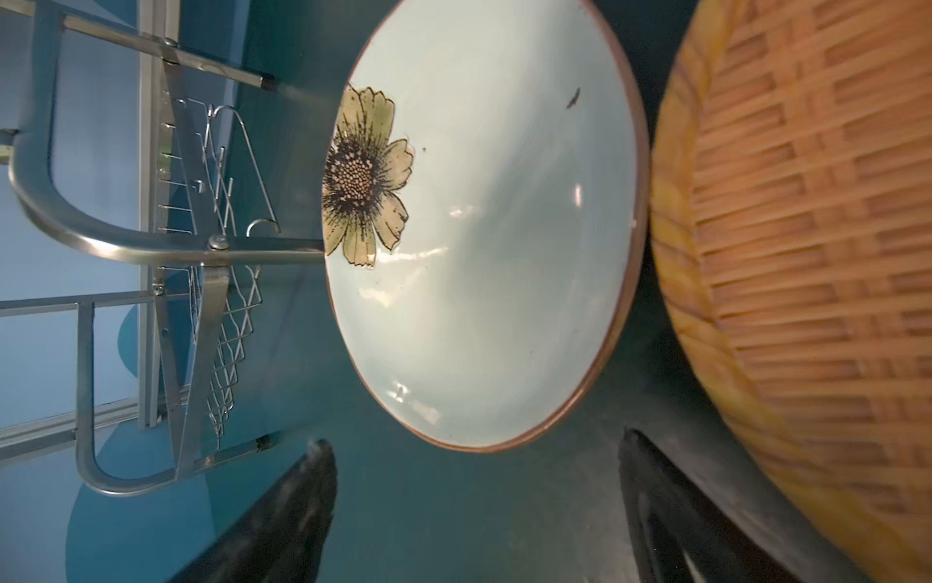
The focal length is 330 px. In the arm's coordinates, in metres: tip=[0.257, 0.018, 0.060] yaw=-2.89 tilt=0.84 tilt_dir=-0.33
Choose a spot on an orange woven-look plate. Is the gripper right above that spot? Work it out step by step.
Orange woven-look plate: pixel (791, 197)
Spot straight below the gripper: (521, 426)
Error right in the picture: about 0.065 m
Error up in the picture: about 0.069 m
Picture right, in the arm's axes = (cos(yaw), sin(yaw)) = (cos(-2.89), sin(-2.89)) = (-0.969, -0.249)
Picture up, in the arm's axes = (-sin(yaw), cos(yaw)) = (0.249, -0.969)
Move = error right * picture right + error up * picture up = 0.065 * (-0.969, -0.249) + 0.069 * (0.249, -0.969) = (-0.046, -0.083) m
Target = tip + move = (0.257, 0.018) + (-0.046, -0.083) = (0.211, -0.065) m
Length of the move = sqrt((-0.046)^2 + (-0.083)^2) = 0.095 m
Lined up (within 0.02 m)? 0.095 >= 0.02, so no
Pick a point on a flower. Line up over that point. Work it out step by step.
Flower: pixel (367, 171)
Spot straight below the gripper: (521, 426)
Error right in the picture: about -0.124 m
Error up in the picture: about 0.105 m
Picture right, in the arm's axes = (cos(yaw), sin(yaw)) = (cos(-2.89), sin(-2.89)) = (-0.969, -0.249)
Picture up, in the arm's axes = (-sin(yaw), cos(yaw)) = (0.249, -0.969)
Move = error right * picture right + error up * picture up = -0.124 * (-0.969, -0.249) + 0.105 * (0.249, -0.969) = (0.146, -0.071) m
Target = tip + move = (0.257, 0.018) + (0.146, -0.071) = (0.403, -0.053) m
Length of the move = sqrt(0.146^2 + (-0.071)^2) = 0.162 m
Lined up already (within 0.02 m)? 0.162 >= 0.02, so no
